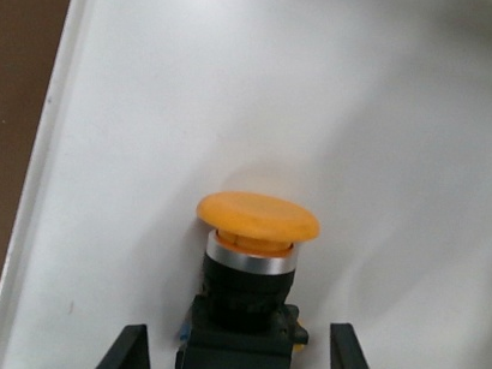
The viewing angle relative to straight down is 9°.
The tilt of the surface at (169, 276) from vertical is 88°.
